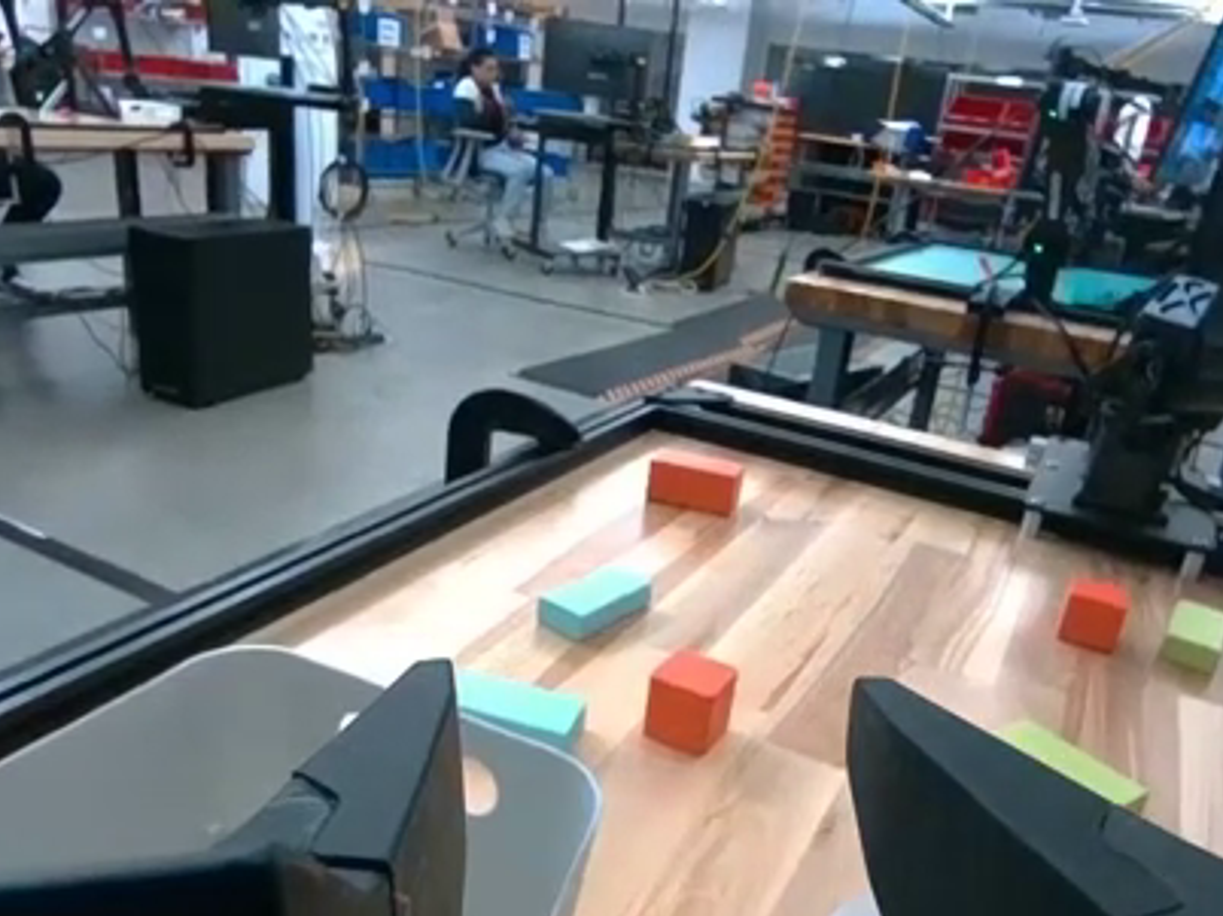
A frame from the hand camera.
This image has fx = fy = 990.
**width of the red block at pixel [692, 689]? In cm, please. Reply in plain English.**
3.6 cm wide.

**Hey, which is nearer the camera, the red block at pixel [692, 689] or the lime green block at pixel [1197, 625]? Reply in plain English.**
the red block

